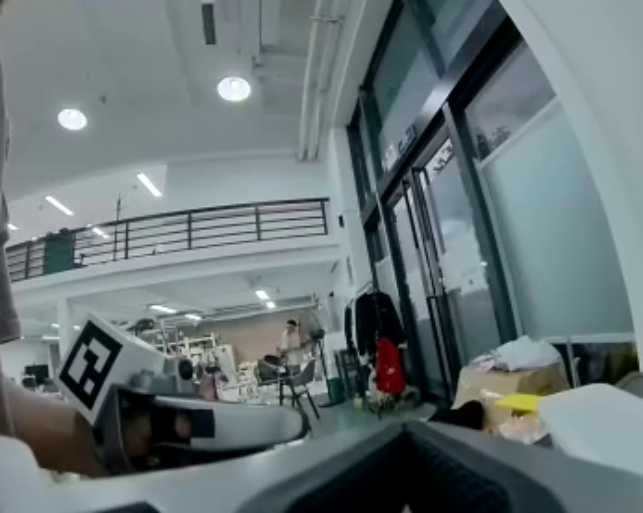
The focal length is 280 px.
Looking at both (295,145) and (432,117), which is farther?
(295,145)

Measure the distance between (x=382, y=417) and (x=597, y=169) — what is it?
2959mm

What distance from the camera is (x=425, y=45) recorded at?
212.1 centimetres

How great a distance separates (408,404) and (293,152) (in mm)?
5127

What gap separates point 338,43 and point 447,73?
8.593 feet

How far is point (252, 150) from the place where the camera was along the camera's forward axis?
18.601ft

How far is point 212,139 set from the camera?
5378 mm

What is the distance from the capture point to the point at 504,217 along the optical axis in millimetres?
1480

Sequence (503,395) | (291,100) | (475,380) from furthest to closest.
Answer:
(291,100), (475,380), (503,395)

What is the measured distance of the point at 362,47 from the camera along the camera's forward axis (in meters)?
3.317

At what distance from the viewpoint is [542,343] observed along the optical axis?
99.1cm

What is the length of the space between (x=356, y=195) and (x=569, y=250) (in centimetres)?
369.4

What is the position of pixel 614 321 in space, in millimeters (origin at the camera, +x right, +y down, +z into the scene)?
(1268, 272, 771)

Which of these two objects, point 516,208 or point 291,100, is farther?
point 291,100

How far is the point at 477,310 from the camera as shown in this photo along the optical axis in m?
1.789

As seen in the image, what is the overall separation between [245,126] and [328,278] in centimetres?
341.2

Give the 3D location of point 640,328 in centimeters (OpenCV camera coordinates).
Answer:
(91.8, 20.2, 45.8)

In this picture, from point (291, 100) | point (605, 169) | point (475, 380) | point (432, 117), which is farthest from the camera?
point (291, 100)

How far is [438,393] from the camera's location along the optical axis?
2.521 m

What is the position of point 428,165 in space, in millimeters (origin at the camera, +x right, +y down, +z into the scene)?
(936, -849, 2360)

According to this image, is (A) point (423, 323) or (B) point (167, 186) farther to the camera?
(B) point (167, 186)

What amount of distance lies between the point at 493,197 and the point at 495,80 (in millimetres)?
789

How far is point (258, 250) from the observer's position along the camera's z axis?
5034 millimetres
